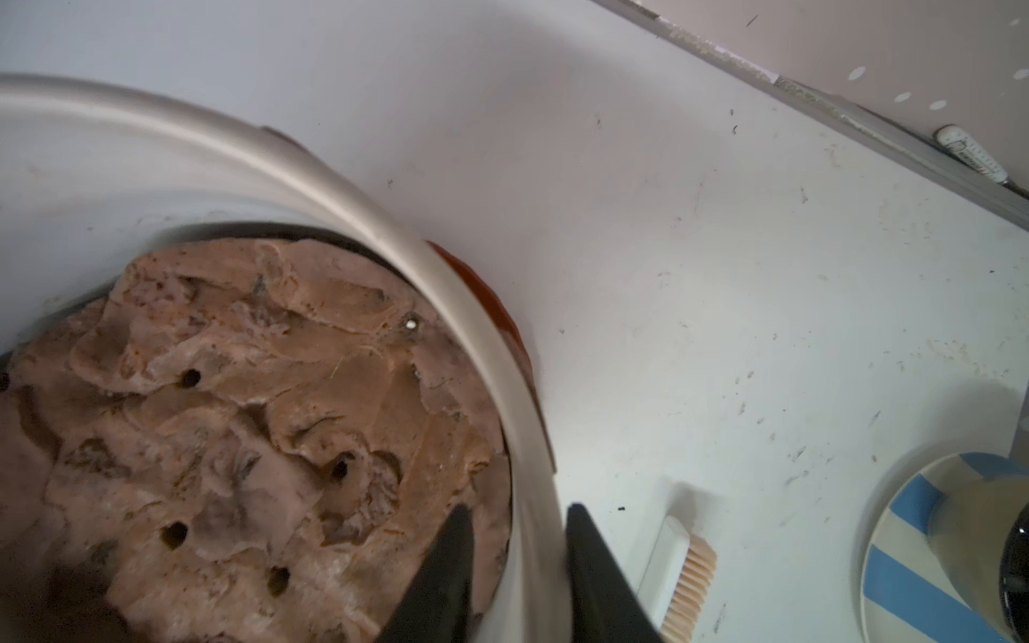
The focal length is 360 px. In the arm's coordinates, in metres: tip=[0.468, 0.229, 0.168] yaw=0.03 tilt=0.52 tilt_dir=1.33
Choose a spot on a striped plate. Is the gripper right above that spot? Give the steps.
Striped plate: pixel (912, 606)
Where the gripper would land: (518, 523)
Error right in the picture ≈ 0.341 m
Error up in the picture ≈ -0.155 m
Picture right, in the arm's axes = (cos(yaw), sin(yaw)) = (cos(0.03), sin(0.03)) = (1.000, 0.030)
Picture up, in the arm's axes = (-sin(yaw), cos(yaw)) = (-0.030, 1.000)
Move = error right · picture right + error up · picture up = 0.341 · (1.000, 0.030) + (-0.155) · (-0.030, 1.000) = (0.346, -0.145) m
Goal = tip + move = (0.468, 0.229) + (0.346, -0.145) = (0.814, 0.084) m
Length of the move = √(0.346² + (-0.145)²) = 0.375 m
Lined up (within 0.02 m)? 0.375 ≥ 0.02, so no
